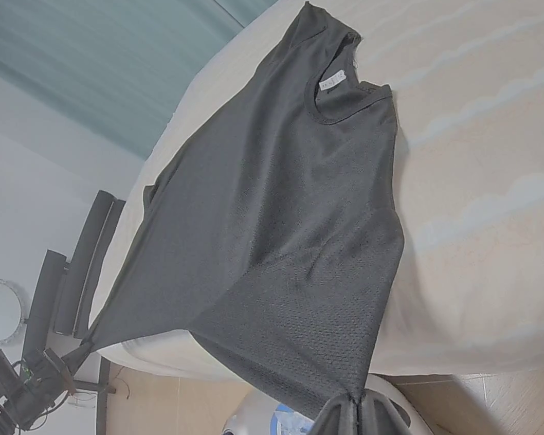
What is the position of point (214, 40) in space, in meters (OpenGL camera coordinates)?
(-0.418, 1.112, -1.596)

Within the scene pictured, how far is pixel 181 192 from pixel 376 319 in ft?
1.471

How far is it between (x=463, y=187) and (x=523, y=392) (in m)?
0.462

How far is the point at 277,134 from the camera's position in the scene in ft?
0.963

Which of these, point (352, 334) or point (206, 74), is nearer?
point (352, 334)

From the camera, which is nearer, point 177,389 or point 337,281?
point 337,281

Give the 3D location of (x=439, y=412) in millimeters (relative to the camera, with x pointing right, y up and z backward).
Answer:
(302, -375, -355)

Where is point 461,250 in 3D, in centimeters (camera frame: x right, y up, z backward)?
(9.8, -1.5, -11.5)

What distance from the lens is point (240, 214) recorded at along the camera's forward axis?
0.281 metres

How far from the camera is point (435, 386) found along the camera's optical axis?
1.276 ft

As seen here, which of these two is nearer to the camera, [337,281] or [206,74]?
[337,281]

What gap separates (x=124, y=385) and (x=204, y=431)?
1.259 m

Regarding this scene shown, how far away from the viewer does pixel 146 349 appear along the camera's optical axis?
40.2 centimetres

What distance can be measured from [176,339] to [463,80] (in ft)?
1.304

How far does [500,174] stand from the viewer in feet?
0.367

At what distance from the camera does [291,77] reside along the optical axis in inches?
14.57

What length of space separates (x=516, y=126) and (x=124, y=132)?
9.205 ft

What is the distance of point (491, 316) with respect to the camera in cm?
9.9

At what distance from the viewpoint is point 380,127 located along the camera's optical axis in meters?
0.194

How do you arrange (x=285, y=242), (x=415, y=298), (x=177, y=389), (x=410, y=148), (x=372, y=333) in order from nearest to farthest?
(x=372, y=333)
(x=415, y=298)
(x=410, y=148)
(x=285, y=242)
(x=177, y=389)

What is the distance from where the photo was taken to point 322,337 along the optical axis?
0.123 m

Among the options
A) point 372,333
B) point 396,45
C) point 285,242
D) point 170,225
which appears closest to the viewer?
point 372,333

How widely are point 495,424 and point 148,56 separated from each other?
8.012 ft
